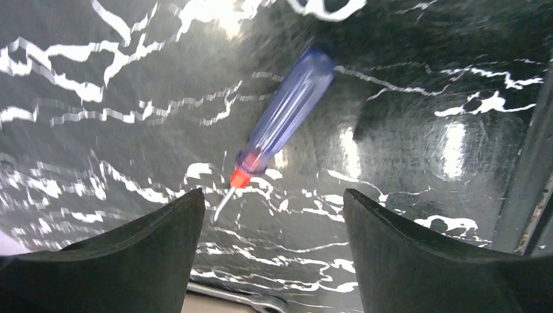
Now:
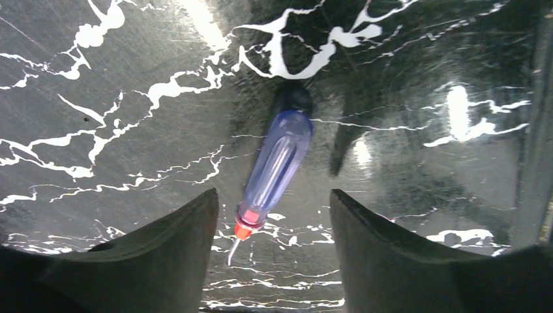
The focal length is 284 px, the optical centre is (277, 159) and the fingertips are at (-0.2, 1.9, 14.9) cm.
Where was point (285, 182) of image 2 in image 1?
[294, 126]
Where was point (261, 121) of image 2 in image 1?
[284, 61]
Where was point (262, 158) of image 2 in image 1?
[277, 98]
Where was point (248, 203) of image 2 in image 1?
[252, 146]
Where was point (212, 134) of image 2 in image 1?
[234, 68]
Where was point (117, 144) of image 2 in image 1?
[136, 66]
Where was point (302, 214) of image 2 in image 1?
[300, 176]
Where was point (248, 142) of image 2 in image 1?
[267, 82]
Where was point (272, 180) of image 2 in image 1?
[282, 121]
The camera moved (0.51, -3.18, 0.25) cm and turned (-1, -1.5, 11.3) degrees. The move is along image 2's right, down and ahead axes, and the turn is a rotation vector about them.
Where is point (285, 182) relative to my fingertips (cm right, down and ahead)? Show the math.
Match in image 1: (294, 126)
Lens distortion: small
Without the rotation = (294, 126) rotated by (1, 1.5, -11.3) degrees = (294, 118)
Parallax in y = 118 - 182 = -64 px
Pixels from centre = 118 - 159 = -41 px
Depth = (focal length * move down - pixels from centre * move ahead) / parallax = (284 * (-3.18) - (-41) * 0.25) / (-64) = (-903.12 - (-10.25)) / (-64) = -892.87 / (-64) = 14.0 cm
Right of the camera = (x - centre x) * depth / focal length = (285 - 277) * 14.0 / 284 = 0.4 cm
Down from the camera = (y - centre y) * depth / focal length = (182 - 159) * 14.0 / 284 = 1.1 cm
Offset = (right, down, depth) - fingertips = (0.4, 1.1, 14.0) - (-0.2, 1.9, 14.9) = (0.6, -0.8, -0.9) cm
Between the fingers? maybe
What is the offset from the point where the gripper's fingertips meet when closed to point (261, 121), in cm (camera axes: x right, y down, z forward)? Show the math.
Match in image 1: (284, 61)
Lens distortion: small
Without the rotation = (284, 61) rotated by (1, 1.5, -11.3) degrees = (272, 55)
Parallax in y = 55 - 121 = -66 px
Pixels from centre = 55 - 159 = -104 px
Depth = (focal length * move down - pixels from centre * move ahead) / parallax = (284 * (-3.18) - (-104) * 0.25) / (-66) = (-903.12 - (-26)) / (-66) = -877.12 / (-66) = 13.3 cm
Right of the camera = (x - centre x) * depth / focal length = (261 - 277) * 13.3 / 284 = -0.7 cm
Down from the camera = (y - centre y) * depth / focal length = (121 - 159) * 13.3 / 284 = -1.8 cm
Offset = (right, down, depth) - fingertips = (-0.7, -1.8, 13.3) - (-0.2, 1.9, 14.9) = (-0.5, -3.7, -1.6) cm
Between the fingers? no
